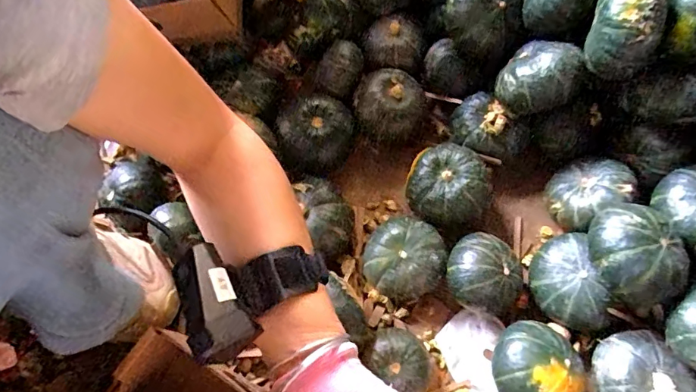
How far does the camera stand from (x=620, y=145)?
480mm

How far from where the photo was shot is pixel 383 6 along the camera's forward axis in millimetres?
596

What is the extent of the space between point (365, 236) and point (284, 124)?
0.159 meters

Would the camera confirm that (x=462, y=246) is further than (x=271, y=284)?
Yes

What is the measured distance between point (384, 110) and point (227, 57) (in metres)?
0.212

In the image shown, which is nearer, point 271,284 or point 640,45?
point 271,284

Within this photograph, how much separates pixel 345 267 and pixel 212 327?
0.800 feet

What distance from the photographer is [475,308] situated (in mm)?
463

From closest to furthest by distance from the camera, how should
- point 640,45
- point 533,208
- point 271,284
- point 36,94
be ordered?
point 36,94 < point 271,284 < point 640,45 < point 533,208

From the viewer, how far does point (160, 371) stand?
1.456 feet

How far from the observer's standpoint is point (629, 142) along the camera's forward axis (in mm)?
473

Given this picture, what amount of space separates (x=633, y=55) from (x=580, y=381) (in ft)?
0.967

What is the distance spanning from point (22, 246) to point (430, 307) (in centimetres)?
37.9

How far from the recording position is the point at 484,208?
0.486m

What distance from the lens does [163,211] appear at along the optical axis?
48.8 centimetres

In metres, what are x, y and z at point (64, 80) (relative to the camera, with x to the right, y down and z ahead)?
(-0.122, -0.050, 0.208)

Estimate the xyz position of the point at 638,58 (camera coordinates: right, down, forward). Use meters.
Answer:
(0.258, -0.123, 0.405)

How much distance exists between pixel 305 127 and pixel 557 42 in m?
0.283

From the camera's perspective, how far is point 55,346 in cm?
41.1

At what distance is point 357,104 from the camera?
1.839ft

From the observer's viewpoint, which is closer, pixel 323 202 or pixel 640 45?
pixel 640 45

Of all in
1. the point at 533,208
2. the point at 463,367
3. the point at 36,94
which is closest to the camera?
the point at 36,94

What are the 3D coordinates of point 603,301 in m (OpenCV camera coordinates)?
(0.241, 0.099, 0.431)
